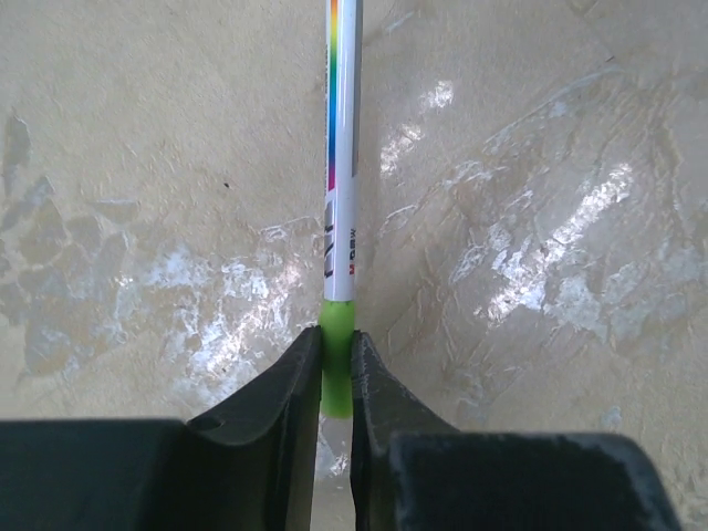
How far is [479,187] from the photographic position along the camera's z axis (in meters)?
0.158

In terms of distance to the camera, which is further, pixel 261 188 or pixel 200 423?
pixel 261 188

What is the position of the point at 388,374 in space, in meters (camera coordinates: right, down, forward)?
(0.007, 0.026, 0.106)

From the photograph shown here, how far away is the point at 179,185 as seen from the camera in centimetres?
17.7

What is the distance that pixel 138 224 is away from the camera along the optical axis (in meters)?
0.182

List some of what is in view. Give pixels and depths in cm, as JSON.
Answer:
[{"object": "marker", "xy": [343, 166], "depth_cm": 13.3}]

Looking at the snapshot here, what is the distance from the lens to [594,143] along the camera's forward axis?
0.493 ft

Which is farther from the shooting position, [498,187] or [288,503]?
[498,187]

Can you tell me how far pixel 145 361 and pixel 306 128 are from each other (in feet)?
0.403

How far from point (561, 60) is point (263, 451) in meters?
0.156

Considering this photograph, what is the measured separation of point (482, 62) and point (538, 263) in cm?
7.5

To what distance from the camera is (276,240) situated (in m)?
0.173

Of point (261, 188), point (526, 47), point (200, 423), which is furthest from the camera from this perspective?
point (261, 188)

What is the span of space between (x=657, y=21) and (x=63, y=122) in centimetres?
23.1

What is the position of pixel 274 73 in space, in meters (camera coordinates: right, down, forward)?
(-0.033, -0.075, 0.165)

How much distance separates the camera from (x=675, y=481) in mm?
160

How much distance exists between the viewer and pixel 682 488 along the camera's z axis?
6.28 inches

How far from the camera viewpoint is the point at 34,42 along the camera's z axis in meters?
0.180
